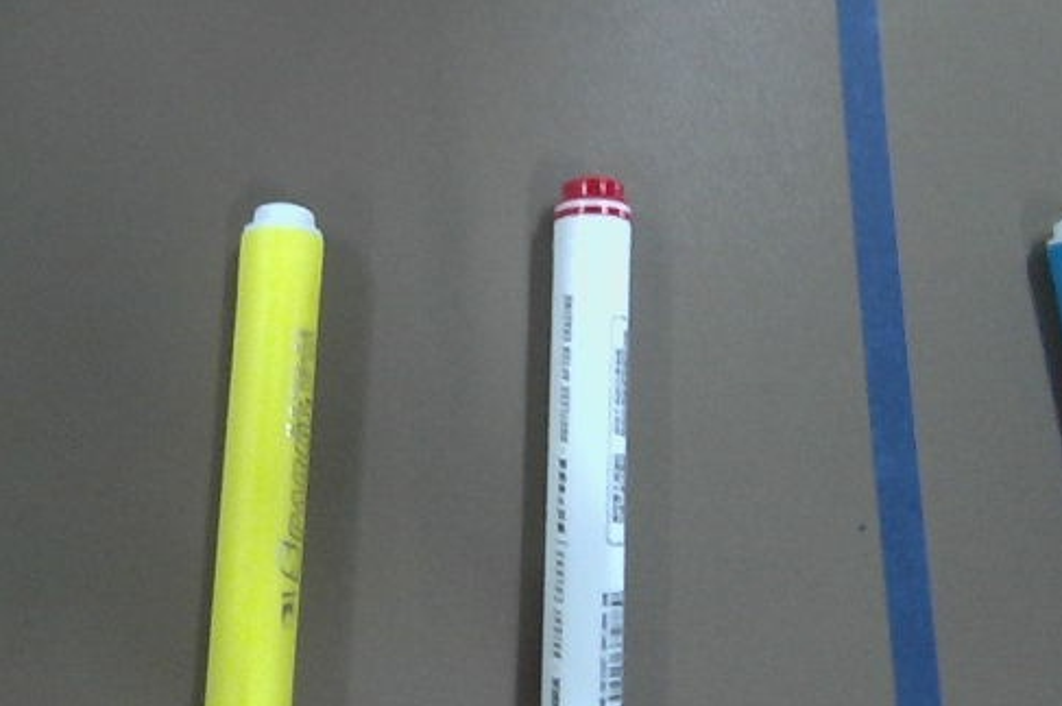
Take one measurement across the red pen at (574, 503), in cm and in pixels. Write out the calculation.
Actual span ≈ 1.4 cm
Endpoints: (546, 503), (625, 504)
Span in the image = √((625 - 546)² + (504 - 503)²) = 79 px
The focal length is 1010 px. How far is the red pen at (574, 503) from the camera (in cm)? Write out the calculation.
Depth = focal length × actual span / span in the image = 1010 × 1.4 / 79 = 17.9 cm
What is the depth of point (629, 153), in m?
0.21
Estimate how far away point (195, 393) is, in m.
0.19
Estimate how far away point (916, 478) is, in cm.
20.6
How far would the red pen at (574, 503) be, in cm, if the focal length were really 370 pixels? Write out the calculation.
Depth = focal length × actual span / span in the image = 370 × 1.4 / 79 = 6.6 cm
